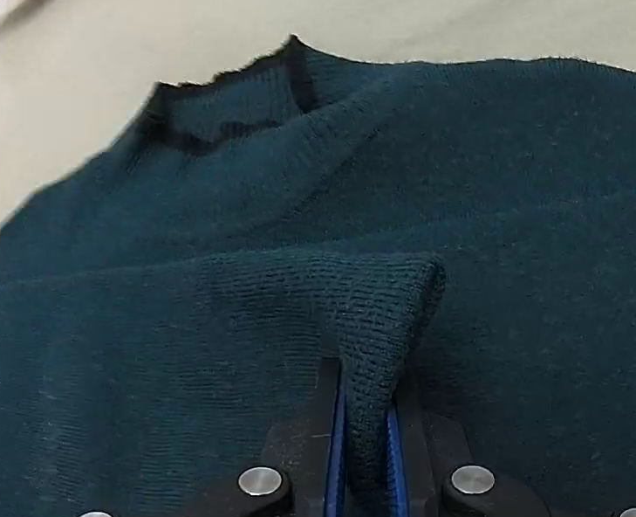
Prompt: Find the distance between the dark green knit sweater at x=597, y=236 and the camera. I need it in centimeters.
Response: about 12.8 centimeters

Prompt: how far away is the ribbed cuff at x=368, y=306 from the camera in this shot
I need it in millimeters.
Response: about 117 millimeters

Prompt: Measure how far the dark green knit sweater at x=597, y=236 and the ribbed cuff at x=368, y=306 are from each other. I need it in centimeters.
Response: about 6.5 centimeters

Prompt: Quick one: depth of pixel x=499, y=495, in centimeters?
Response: about 7.4 centimeters

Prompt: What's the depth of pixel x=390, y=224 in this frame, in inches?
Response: about 6.3 inches

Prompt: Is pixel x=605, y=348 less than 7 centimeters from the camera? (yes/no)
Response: no

